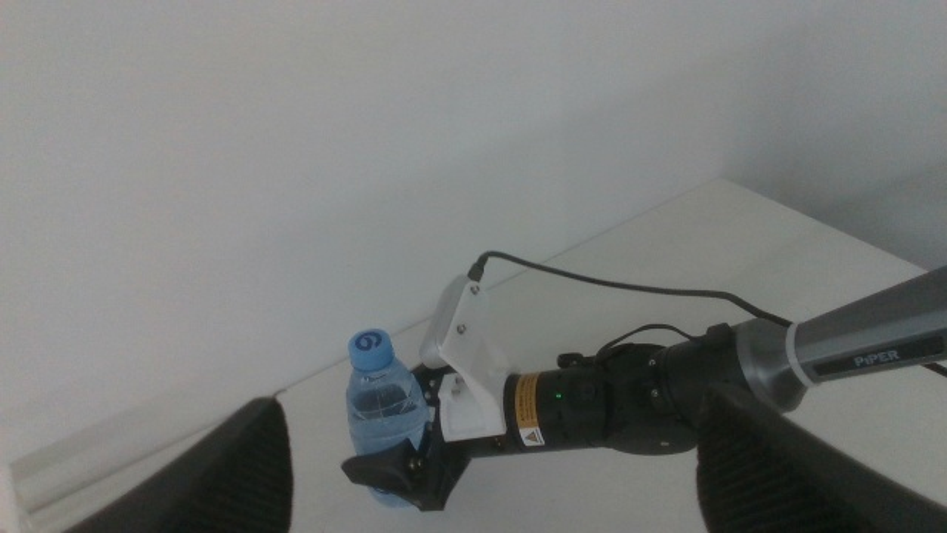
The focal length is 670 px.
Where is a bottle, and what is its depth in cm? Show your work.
Location: (386, 401)
Edge pixels: (346, 394), (418, 385)
Span in pixels = sqrt((418 - 346)**2 + (394 - 385)**2) = 73 px
Actual span ~ 5.2 cm
Distance = focal length * actual span / span in pixels = 670 * 5.2 / 73 = 47.7 cm
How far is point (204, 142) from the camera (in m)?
0.523
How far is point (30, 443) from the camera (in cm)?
57.3
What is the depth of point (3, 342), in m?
0.518
